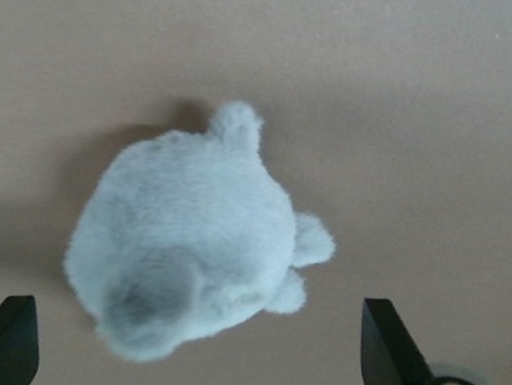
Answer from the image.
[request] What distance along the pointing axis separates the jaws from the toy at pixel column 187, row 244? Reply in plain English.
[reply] The gripper's remaining advance to be level with the toy at pixel column 187, row 244 is 3.1 centimetres.
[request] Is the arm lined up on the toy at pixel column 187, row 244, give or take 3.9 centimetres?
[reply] Yes.
